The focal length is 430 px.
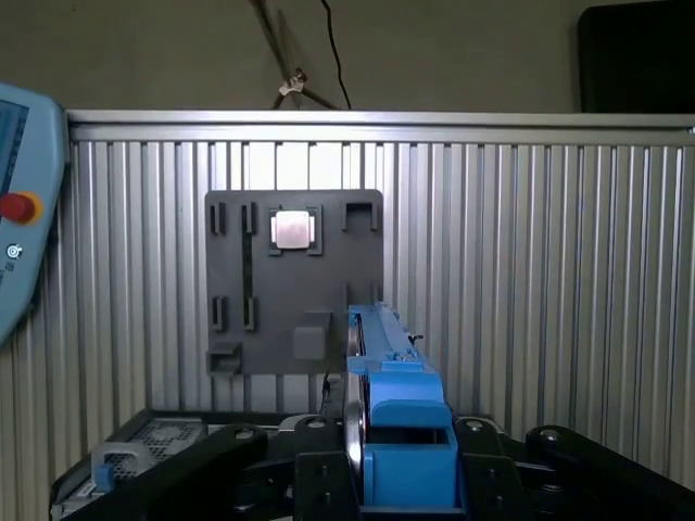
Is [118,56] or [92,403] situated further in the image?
[118,56]

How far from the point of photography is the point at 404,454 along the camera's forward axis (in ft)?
0.303

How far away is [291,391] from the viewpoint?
1.678ft

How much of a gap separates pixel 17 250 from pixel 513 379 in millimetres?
584

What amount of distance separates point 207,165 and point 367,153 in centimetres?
18.8

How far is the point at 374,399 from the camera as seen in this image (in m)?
0.103

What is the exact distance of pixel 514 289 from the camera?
50.9cm

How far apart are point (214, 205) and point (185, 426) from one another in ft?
0.836

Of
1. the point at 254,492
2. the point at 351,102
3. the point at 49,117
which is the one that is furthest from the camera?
the point at 351,102

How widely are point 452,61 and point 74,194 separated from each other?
1.133 metres

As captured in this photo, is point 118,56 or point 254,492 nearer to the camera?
point 254,492

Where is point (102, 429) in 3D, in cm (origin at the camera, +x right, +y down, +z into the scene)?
(-30.1, 20.3, 51.2)

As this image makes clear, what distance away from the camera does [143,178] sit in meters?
0.501

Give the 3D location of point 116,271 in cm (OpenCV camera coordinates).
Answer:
(-27.8, 1.1, 50.4)

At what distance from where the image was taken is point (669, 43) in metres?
1.204

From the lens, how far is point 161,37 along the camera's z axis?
126.8 centimetres

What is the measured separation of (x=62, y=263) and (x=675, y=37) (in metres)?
1.589

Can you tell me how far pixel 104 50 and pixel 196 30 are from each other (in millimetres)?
285

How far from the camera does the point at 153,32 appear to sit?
1267mm

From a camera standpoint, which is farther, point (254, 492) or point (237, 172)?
point (237, 172)

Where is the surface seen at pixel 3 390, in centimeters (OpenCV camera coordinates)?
(-41.8, 15.4, 50.9)

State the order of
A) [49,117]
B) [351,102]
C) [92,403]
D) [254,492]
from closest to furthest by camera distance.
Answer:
1. [254,492]
2. [49,117]
3. [92,403]
4. [351,102]

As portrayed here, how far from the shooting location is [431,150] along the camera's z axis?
0.503 meters
